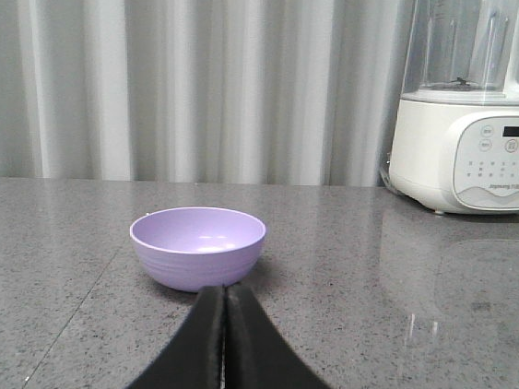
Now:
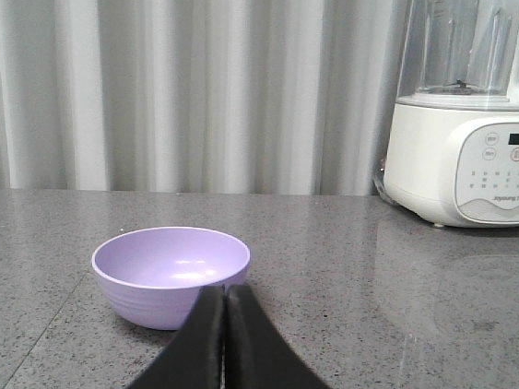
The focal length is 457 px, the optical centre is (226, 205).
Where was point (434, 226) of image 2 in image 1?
[435, 213]
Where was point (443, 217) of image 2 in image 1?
[443, 204]
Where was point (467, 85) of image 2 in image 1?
[467, 82]
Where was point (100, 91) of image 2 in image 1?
[125, 88]
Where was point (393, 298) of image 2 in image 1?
[392, 271]
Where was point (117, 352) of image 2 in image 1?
[152, 309]
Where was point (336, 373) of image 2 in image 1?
[340, 327]
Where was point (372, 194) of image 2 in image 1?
[379, 185]
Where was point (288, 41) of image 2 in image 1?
[300, 41]
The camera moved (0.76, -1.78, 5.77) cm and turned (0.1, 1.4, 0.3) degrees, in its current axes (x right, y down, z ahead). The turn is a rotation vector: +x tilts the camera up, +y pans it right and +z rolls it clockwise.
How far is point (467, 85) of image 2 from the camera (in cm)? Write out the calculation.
Same point in image 1: (467, 82)
Lens distortion: small
With the camera's turn undone = (467, 82) rotated by (-0.1, -1.4, -0.3) degrees = (452, 83)
Disparity in x = 452 - 467 = -15 px
Pixels from centre = 452 - 226 = 226 px
Depth = (focal length * move right - pixels from centre * move ahead) / disparity = (457 * 0.76 - 226 * 5.77) / (-15) = (347.32 - 1304.02) / (-15) = -956.7 / (-15) = 63.8 cm
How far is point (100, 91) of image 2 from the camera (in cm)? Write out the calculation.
Same point in image 1: (125, 88)
Lens distortion: small
With the camera's turn undone = (125, 88) rotated by (-0.1, -1.4, -0.3) degrees = (113, 89)
Disparity in x = 113 - 100 = 13 px
Pixels from centre = 113 - 226 = -113 px
Depth = (focal length * move right - pixels from centre * move ahead) / disparity = (457 * 0.76 - (-113) * 5.77) / 13 = (347.32 - (-652.01)) / 13 = 999.33 / 13 = 76.9 cm
